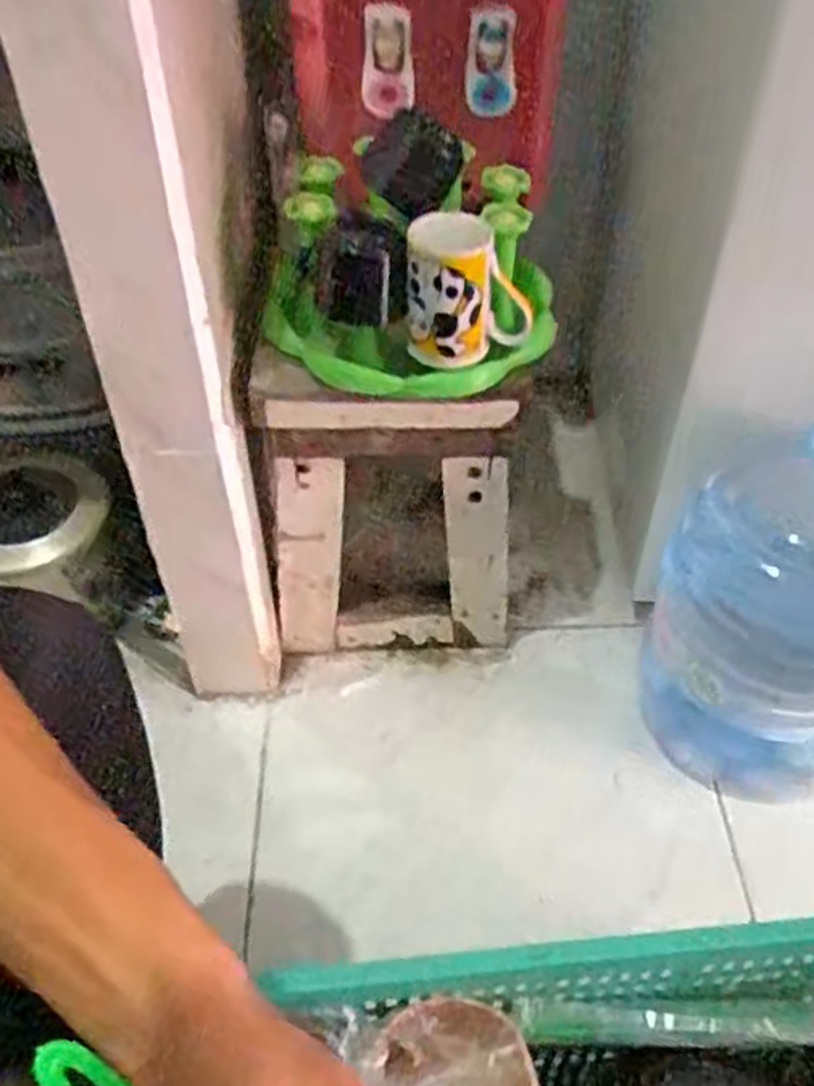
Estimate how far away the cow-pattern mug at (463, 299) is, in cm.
73.4
